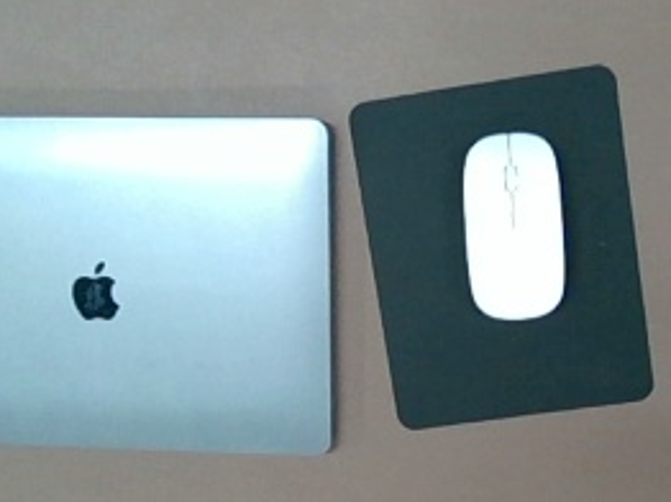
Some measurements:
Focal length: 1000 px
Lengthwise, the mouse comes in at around 112 millimeters.
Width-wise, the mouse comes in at 58 millimeters.
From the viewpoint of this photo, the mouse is 592 millimeters away.
